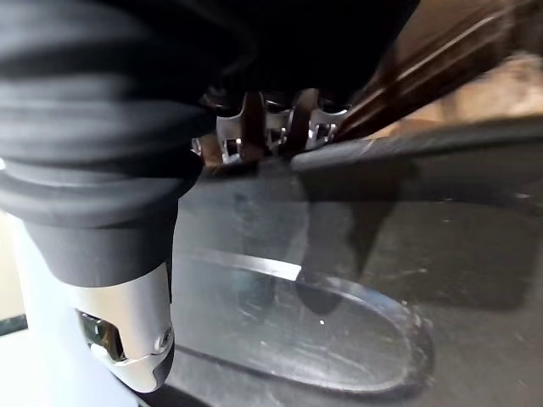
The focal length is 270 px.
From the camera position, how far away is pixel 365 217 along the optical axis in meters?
0.102

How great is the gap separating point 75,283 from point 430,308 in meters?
0.109

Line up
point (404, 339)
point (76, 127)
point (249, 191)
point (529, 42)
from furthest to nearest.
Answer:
point (249, 191), point (404, 339), point (529, 42), point (76, 127)

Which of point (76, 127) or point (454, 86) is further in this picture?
point (454, 86)

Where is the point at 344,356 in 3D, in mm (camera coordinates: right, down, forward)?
(36, 59, 113)

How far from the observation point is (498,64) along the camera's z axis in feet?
0.260

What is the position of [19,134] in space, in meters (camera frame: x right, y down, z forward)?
(-0.041, -0.014, 0.045)

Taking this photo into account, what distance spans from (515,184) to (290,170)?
7.3 centimetres

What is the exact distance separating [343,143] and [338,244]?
0.131 ft

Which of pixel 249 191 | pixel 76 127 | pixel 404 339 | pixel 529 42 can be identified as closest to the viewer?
pixel 76 127

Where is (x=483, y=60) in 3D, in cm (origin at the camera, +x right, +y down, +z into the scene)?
(6.9, -4.8, 8.1)

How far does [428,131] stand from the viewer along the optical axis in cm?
8.8

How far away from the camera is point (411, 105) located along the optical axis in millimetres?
92

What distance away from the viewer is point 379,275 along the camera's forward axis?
102 mm

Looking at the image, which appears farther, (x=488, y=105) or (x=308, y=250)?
(x=308, y=250)

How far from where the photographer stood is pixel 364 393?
0.361 ft

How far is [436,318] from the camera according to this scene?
3.66 inches

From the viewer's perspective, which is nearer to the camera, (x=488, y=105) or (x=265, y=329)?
(x=488, y=105)

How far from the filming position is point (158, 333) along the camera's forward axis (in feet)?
0.270

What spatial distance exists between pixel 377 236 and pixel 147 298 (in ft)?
0.265

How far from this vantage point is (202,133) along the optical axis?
0.210 feet

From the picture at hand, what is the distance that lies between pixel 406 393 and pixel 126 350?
0.101m

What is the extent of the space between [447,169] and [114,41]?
9.3cm
